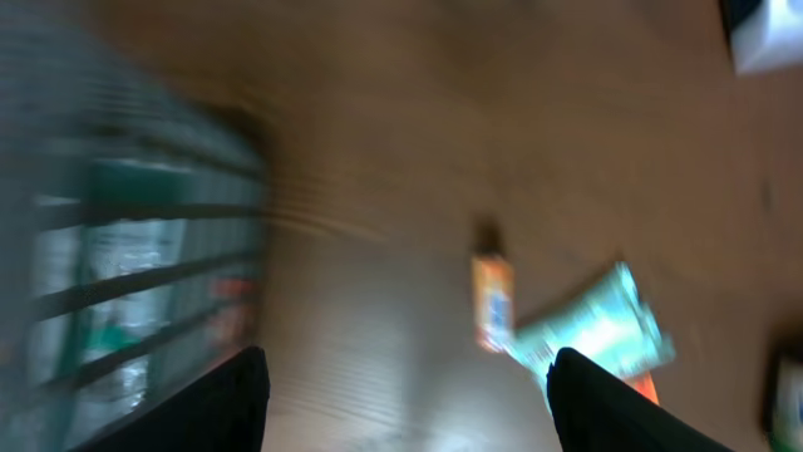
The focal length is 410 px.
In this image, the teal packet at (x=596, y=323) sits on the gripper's right.
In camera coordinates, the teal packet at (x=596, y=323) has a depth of 384mm.
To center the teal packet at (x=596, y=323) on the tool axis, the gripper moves 183mm to the right and 179mm down.
